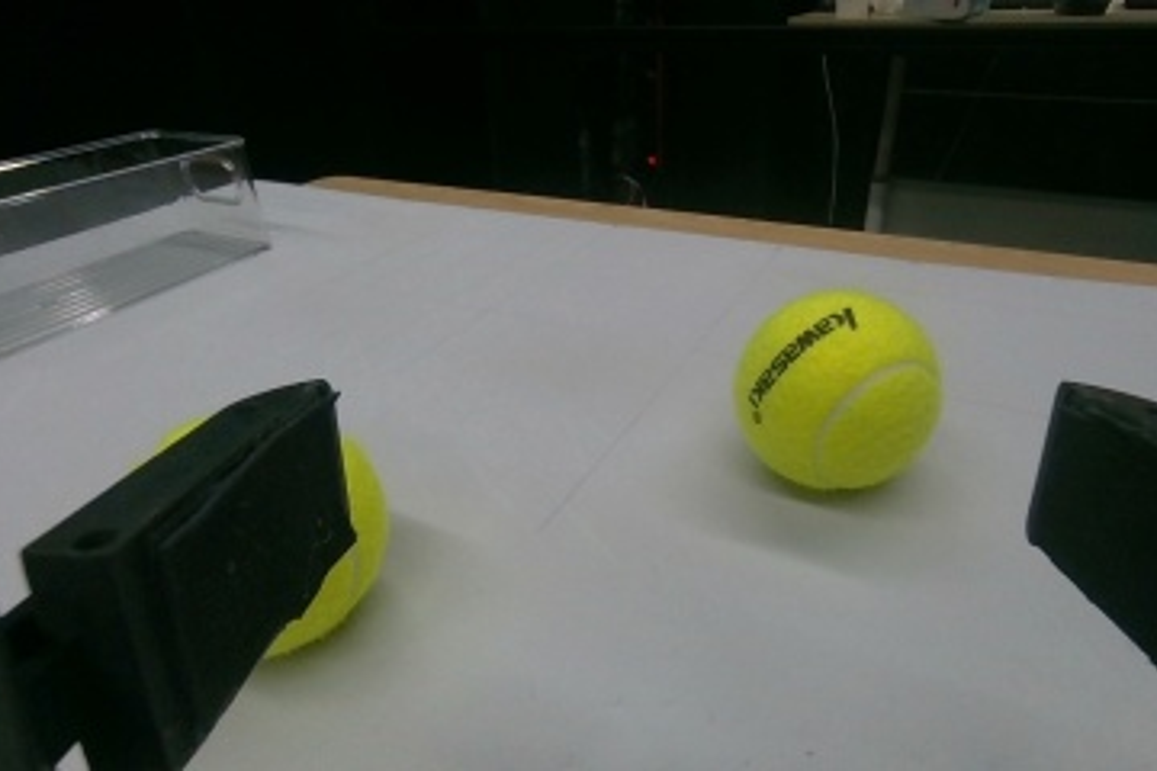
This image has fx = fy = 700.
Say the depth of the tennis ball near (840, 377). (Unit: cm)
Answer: 20.6 cm
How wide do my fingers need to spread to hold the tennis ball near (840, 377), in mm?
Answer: 63 mm
